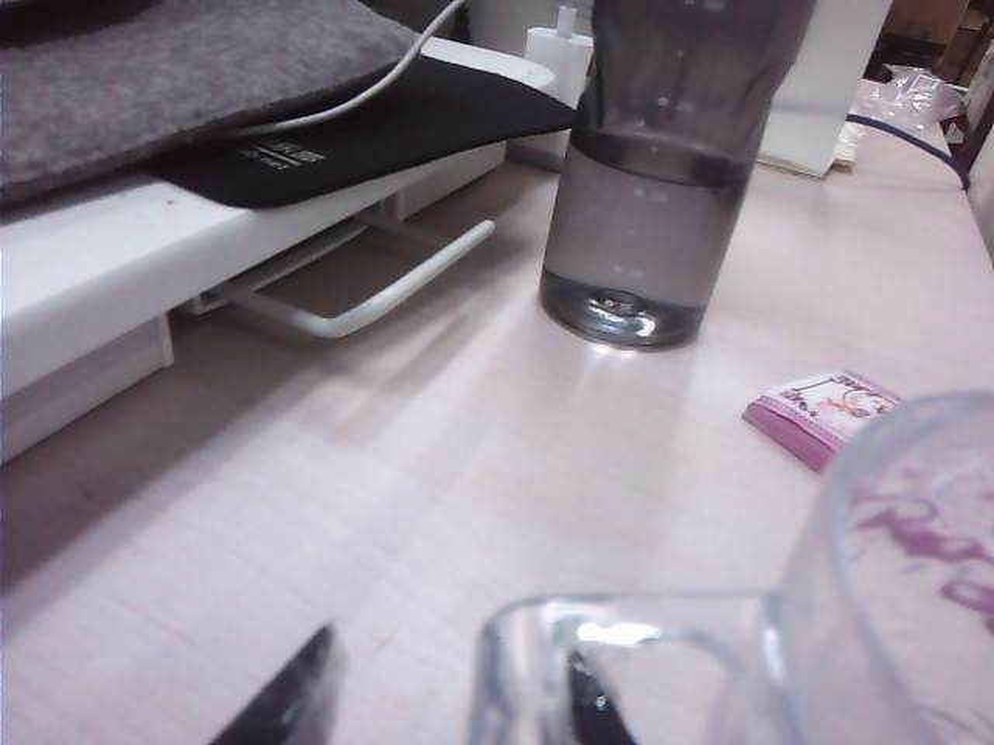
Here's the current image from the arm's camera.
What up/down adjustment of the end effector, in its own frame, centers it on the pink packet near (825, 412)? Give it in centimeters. down by 5.0 centimeters
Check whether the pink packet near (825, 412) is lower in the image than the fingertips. no
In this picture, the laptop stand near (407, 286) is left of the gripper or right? left
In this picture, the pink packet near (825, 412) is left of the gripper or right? right
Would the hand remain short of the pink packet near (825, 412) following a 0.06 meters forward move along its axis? yes
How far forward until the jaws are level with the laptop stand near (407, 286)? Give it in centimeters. about 14.2 centimeters
